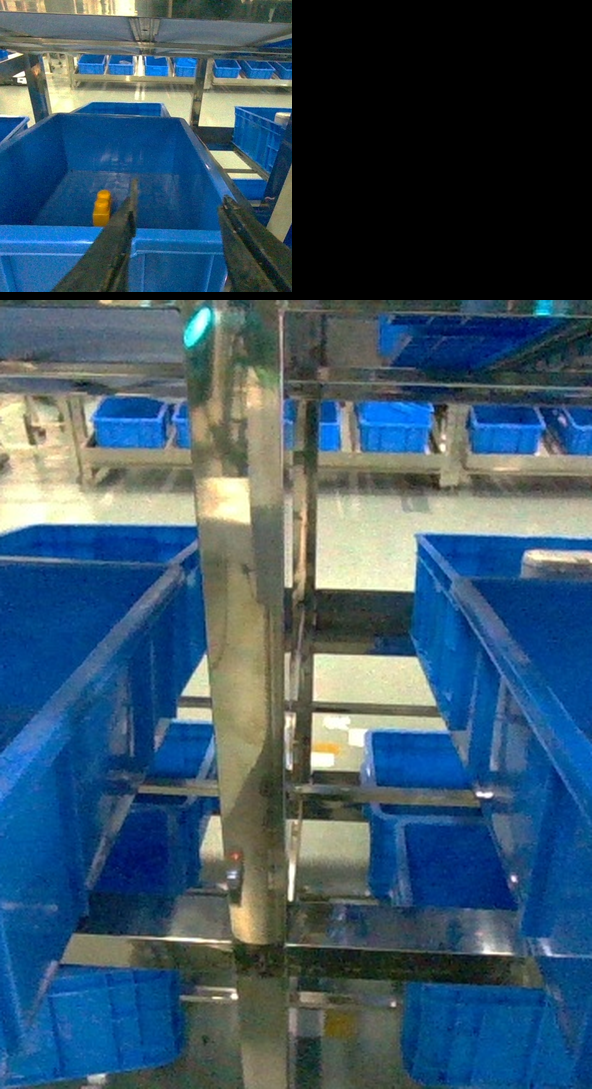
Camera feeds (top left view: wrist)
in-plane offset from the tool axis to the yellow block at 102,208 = Left 10.7 centimeters; down 26.3 centimeters
